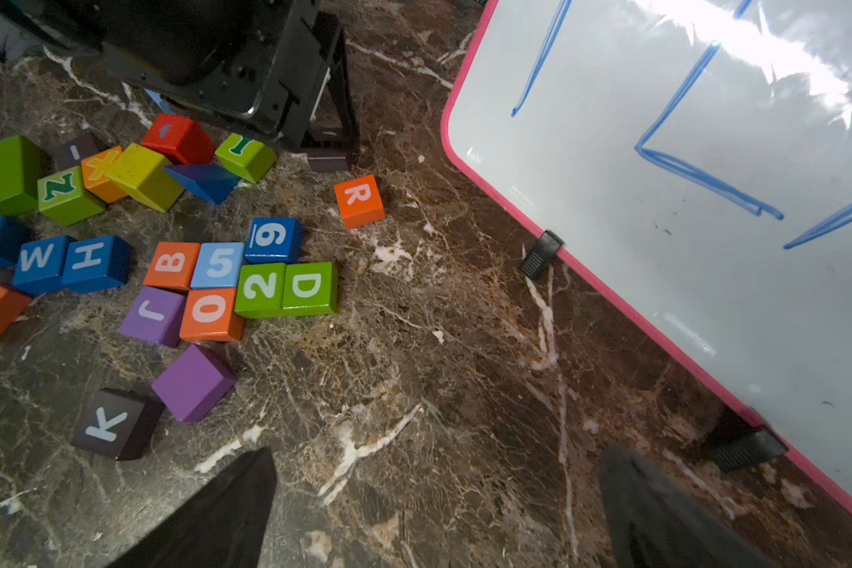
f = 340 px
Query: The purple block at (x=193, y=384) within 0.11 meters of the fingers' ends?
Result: Nope.
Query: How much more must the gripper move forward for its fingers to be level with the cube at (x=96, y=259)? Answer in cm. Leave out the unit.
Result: 14.0
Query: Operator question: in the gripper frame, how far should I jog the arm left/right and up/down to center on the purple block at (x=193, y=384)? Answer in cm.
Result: left by 13.7 and down by 5.0
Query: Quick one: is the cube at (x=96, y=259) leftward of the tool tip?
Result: Yep.
